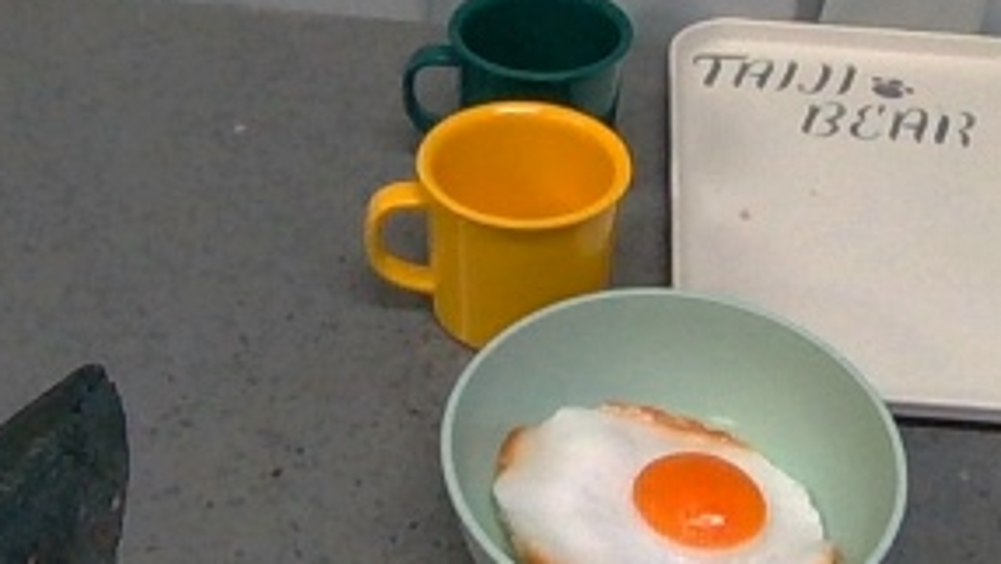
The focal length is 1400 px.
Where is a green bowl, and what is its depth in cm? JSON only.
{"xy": [705, 355], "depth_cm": 46.5}
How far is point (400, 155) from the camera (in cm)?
63.8
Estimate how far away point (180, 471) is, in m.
0.465
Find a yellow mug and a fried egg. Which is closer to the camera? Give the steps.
Yellow mug: pixel (519, 187), depth ≈ 54.1 cm
Fried egg: pixel (652, 513), depth ≈ 42.5 cm
Depths: 42.5 < 54.1
Closer: fried egg
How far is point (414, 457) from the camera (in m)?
0.477
